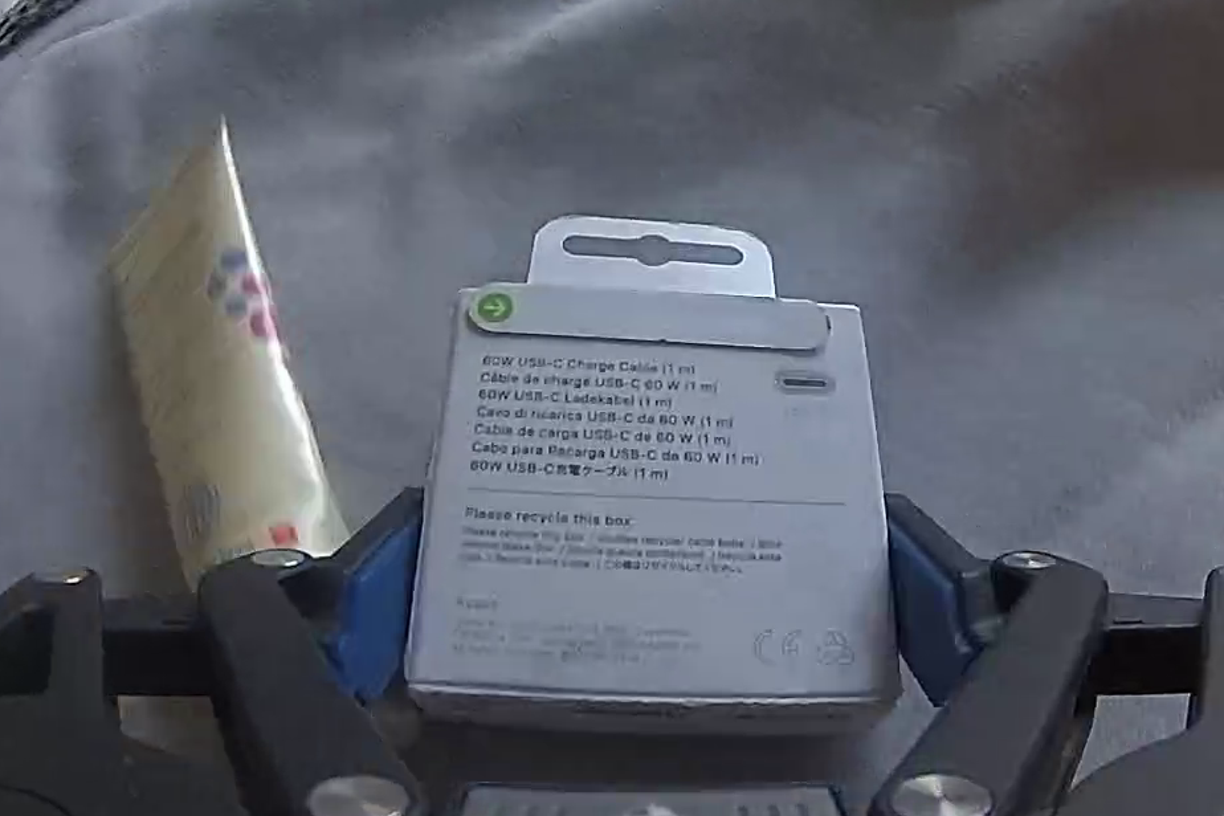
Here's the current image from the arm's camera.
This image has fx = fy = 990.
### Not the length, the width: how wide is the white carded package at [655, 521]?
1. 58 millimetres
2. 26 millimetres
1

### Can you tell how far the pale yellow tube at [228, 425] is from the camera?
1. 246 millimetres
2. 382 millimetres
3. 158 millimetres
3

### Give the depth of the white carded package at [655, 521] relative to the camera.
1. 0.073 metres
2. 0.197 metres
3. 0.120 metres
3

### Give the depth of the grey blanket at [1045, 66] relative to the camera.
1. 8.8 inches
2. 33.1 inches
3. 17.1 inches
1

